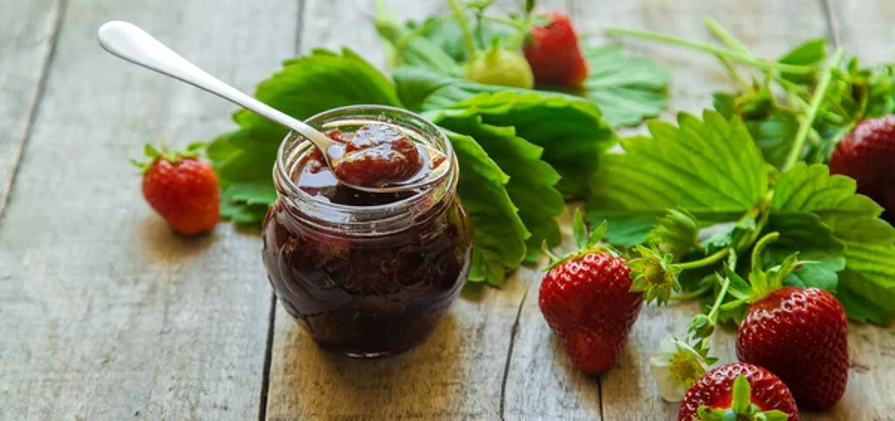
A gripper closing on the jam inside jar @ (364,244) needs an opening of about seven centimetres.
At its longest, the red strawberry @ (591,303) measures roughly five centimetres.
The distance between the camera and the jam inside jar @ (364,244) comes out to fifty-five centimetres.
